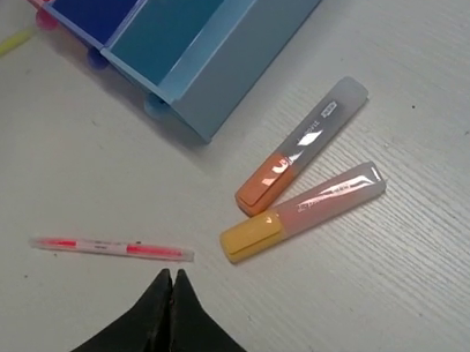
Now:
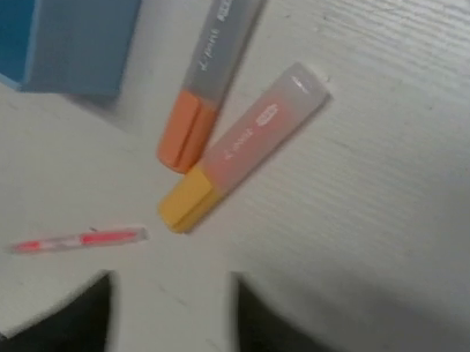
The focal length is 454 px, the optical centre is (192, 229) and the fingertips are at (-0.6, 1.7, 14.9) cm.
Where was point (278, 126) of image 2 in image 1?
[347, 198]
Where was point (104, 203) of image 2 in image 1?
[161, 223]
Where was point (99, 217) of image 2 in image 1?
[151, 234]
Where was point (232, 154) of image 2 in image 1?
[305, 208]
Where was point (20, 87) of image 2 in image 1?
[172, 101]
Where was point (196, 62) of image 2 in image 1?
[294, 138]
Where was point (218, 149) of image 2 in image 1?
[292, 203]
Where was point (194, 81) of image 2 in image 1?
[287, 149]
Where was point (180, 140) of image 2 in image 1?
[264, 188]
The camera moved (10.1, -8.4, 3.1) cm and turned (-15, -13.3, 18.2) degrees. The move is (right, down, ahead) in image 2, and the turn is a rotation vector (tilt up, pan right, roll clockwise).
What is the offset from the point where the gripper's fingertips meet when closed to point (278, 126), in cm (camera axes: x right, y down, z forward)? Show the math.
Match in image 1: (347, 198)
Lens distortion: small
With the camera's turn undone = (347, 198) rotated by (15, 13.3, -18.2) degrees = (450, -13)
Shift in x = 450 − 278 = 172 px
Pixels from centre = 450 − 192 = 258 px
Depth = (focal length × move right − pixels from centre × move ahead) / shift = (454 × 10.1 − 258 × 3.1) / 172 = (4585.4 − 799.8) / 172 = 3785.6 / 172 = 22.0 cm
Right of the camera = (x − centre x) × depth / focal length = (278 − 192) × 22.0 / 454 = 4.2 cm
Down from the camera = (y − centre y) × depth / focal length = (126 − 229) × 22.0 / 454 = -5.0 cm
Offset = (right, down, depth) − fingertips = (4.2, -5.0, 22.0) − (-0.6, 1.7, 14.9) = (4.8, -6.7, 7.1) cm
Would the fingertips close on that exact spot? no
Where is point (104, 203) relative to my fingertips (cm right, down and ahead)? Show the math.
Match in image 1: (161, 223)
Lens distortion: small
With the camera's turn undone = (161, 223) rotated by (15, 13.3, -18.2) degrees = (247, 95)
Shift in x = 247 − 104 = 143 px
Pixels from centre = 247 − 192 = 55 px
Depth = (focal length × move right − pixels from centre × move ahead) / shift = (454 × 10.1 − 55 × 3.1) / 143 = (4585.4 − 170.5) / 143 = 4414.9 / 143 = 30.9 cm
Right of the camera = (x − centre x) × depth / focal length = (104 − 192) × 30.9 / 454 = -6.0 cm
Down from the camera = (y − centre y) × depth / focal length = (203 − 229) × 30.9 / 454 = -1.8 cm
Offset = (right, down, depth) − fingertips = (-6.0, -1.8, 30.9) − (-0.6, 1.7, 14.9) = (-5.4, -3.5, 16.0) cm
Would the fingertips close on that exact spot? no
